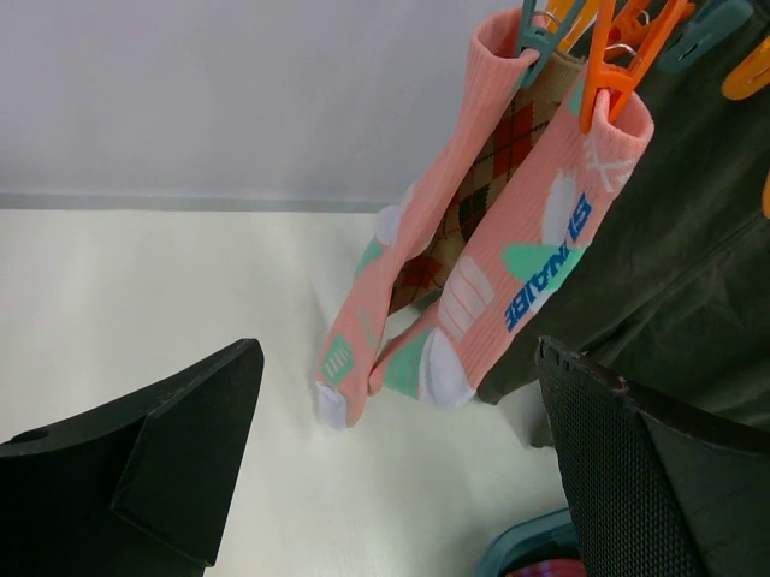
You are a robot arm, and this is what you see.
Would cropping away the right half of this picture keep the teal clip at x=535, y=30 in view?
no

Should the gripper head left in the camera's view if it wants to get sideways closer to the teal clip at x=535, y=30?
no

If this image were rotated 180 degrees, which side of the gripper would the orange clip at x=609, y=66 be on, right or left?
left

